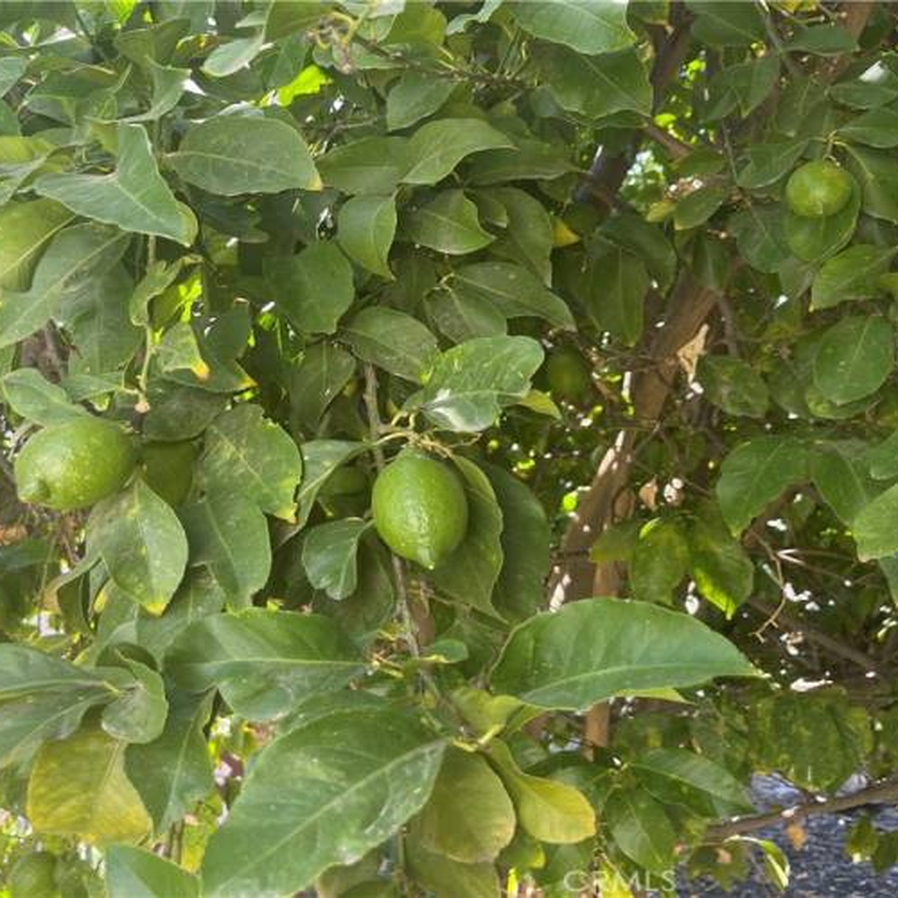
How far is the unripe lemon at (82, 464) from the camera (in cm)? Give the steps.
Endpoints: (13, 464), (134, 464)
Actual size ≈ 7.8 cm
Size in pixels = 134 − 13 = 121 px
Focal length ≈ 1130 px
Depth = focal length × actual size ÷ size in pixels = 1130 × 7.8 ÷ 121 = 72.8 cm
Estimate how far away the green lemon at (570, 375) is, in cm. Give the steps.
Endpoints: (568, 346), (568, 403)
Actual size ≈ 6.8 cm
Size in pixels = 403 − 346 = 57 px
Depth = focal length × actual size ÷ size in pixels = 1130 × 6.8 ÷ 57 = 134.8 cm
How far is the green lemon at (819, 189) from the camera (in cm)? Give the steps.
Endpoints: (784, 188), (854, 188)
Actual size ≈ 6.3 cm
Size in pixels = 854 − 784 = 70 px
Depth = focal length × actual size ÷ size in pixels = 1130 × 6.3 ÷ 70 = 101.7 cm
